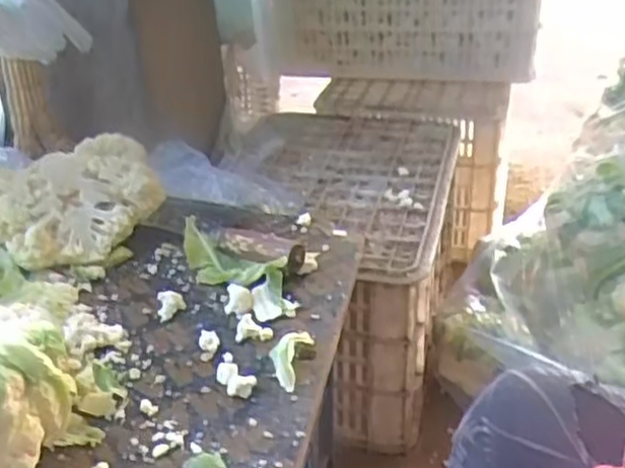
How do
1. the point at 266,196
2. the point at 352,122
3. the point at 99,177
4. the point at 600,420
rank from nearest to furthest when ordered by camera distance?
the point at 600,420, the point at 99,177, the point at 266,196, the point at 352,122

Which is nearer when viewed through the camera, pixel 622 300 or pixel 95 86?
pixel 95 86

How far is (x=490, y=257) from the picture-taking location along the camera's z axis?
111.7cm

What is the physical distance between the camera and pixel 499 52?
1.260m

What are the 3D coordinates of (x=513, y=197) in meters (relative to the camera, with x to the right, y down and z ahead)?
(0.416, -0.077, 1.578)

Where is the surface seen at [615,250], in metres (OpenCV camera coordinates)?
(0.432, 0.024, 1.096)

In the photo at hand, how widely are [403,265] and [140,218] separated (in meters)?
0.304

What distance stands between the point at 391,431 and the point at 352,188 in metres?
0.330

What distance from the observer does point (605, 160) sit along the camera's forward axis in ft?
3.776

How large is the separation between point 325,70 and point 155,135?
15.12 inches

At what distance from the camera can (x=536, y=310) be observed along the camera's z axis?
1045 millimetres

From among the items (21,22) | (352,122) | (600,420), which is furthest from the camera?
(352,122)

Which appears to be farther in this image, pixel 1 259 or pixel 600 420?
pixel 1 259

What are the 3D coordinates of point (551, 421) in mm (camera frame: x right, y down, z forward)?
(134, 105, 429)

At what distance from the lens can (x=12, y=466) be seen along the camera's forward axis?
0.448m

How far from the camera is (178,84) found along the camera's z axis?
1.028m

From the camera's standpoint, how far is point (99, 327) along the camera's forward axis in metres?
0.617

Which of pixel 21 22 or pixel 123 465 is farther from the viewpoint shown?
pixel 21 22

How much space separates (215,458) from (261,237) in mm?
249

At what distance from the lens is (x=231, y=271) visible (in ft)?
2.246

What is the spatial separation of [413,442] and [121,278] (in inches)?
20.42

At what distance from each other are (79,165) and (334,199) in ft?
1.246

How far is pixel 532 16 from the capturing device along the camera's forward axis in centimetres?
126.1
